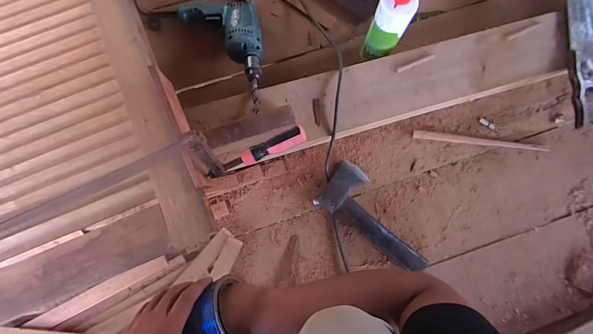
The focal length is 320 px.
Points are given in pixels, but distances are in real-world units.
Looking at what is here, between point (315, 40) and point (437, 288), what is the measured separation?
1.860ft

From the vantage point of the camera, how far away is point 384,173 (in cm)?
70.3

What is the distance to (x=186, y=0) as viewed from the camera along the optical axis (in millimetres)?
721

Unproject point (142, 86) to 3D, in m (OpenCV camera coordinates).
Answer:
(-0.241, -0.125, 0.512)

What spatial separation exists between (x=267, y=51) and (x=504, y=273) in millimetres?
712

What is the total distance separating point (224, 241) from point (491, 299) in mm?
571

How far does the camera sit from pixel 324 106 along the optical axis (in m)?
0.622

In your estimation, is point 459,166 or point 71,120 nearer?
point 71,120

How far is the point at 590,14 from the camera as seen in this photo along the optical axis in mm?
680

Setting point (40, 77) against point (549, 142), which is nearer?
point (40, 77)

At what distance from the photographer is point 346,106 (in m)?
0.621

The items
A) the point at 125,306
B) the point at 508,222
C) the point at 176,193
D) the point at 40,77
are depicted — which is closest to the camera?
the point at 176,193

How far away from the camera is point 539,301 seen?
0.676 metres

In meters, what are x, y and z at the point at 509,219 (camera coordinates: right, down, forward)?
(0.464, 0.115, 0.695)

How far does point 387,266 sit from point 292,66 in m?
0.484

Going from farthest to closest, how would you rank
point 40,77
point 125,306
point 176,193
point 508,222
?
point 508,222 → point 125,306 → point 40,77 → point 176,193

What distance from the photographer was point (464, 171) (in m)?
0.709

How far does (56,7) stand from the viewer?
1.842 ft

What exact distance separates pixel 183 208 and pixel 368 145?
16.26 inches

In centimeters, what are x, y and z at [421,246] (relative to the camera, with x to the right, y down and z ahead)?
(26.8, 16.9, 68.2)

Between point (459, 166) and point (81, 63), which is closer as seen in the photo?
point (81, 63)

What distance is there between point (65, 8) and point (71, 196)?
350 millimetres

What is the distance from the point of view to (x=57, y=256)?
46.3cm
